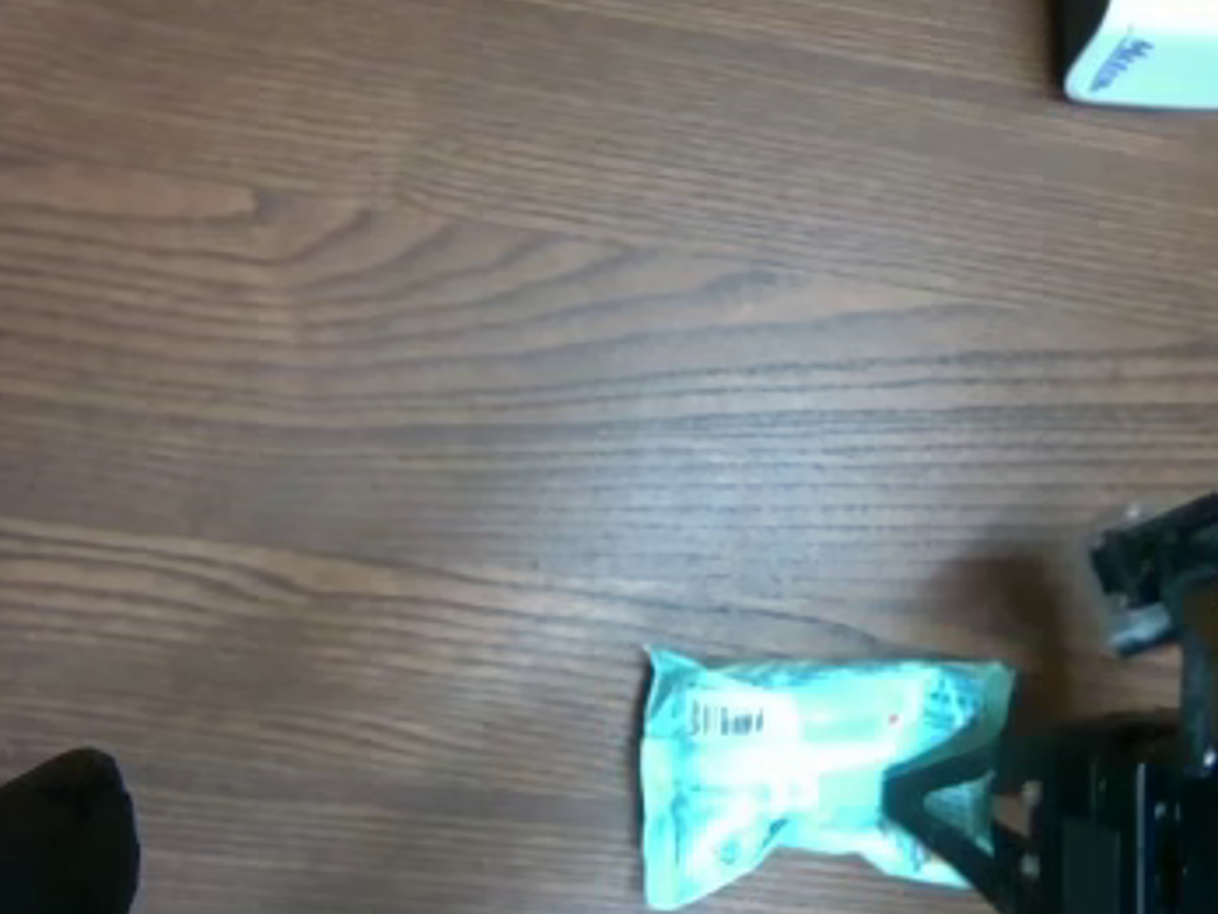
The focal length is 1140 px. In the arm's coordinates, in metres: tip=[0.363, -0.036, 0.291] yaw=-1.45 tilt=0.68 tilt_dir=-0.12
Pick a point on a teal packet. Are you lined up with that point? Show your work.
Teal packet: at (771, 744)
Where the gripper would land if lowered straight down: (541, 689)
Offset right in the picture ~ 0.078 m
Offset up in the picture ~ -0.019 m
Picture right, in the arm's axes = (cos(yaw), sin(yaw)) = (cos(-1.45), sin(-1.45)) = (0.121, -0.993)
Picture up, in the arm's axes = (-sin(yaw), cos(yaw)) = (0.993, 0.121)
Move = offset right * picture right + offset up * picture up = 0.078 * (0.121, -0.993) + (-0.019) * (0.993, 0.121) = (-0.009, -0.080) m
New position = tip + move = (0.363, -0.036) + (-0.009, -0.080) = (0.354, -0.116) m
Distance to move = sqrt((-0.009)**2 + (-0.080)**2) = 0.081 m
Lined up (within 0.02 m)? 0.081 >= 0.02, so no
